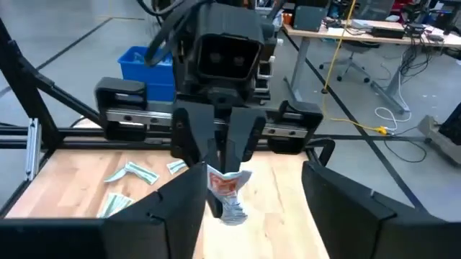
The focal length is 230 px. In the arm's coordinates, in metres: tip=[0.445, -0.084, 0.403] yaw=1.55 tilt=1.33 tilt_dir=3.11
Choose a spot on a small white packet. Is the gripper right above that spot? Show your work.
Small white packet: at (226, 183)
Spot straight below the gripper: below the image
Error right in the image ≈ -0.011 m
Error up in the image ≈ 0.021 m
Image right, in the arm's axes = (cos(yaw), sin(yaw)) = (cos(1.55), sin(1.55)) = (0.021, 1.000)
Image up, in the arm's axes = (-sin(yaw), cos(yaw)) = (-1.000, 0.021)
Move = error right × image right + error up × image up = -0.011 × (0.021, 1.000) + 0.021 × (-1.000, 0.021) = (-0.021, -0.011) m
New position = tip + move = (0.445, -0.084) + (-0.021, -0.011) = (0.424, -0.095) m
Length of the move = √((-0.021)² + (-0.011)²) = 0.024 m
Lined up (within 0.02 m)? 0.024 ≥ 0.02, so no
